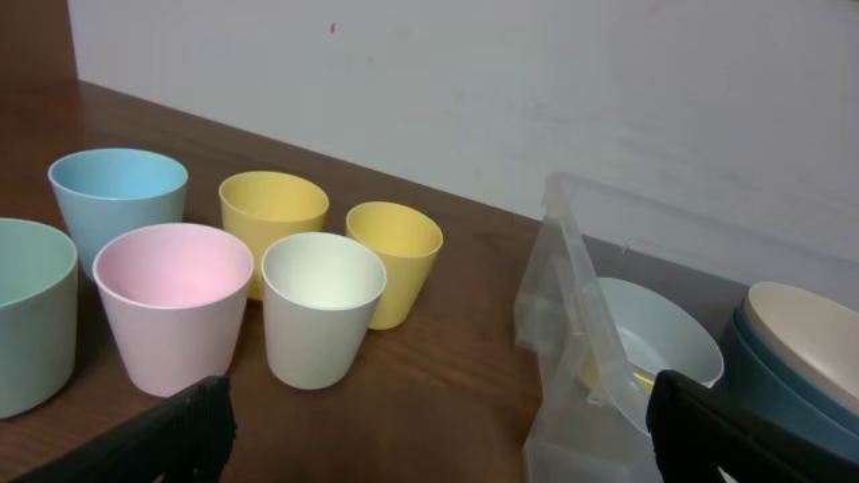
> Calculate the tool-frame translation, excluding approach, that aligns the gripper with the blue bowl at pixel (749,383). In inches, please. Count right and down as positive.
(9.5, 6.6)
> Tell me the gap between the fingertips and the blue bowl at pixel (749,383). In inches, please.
13.4
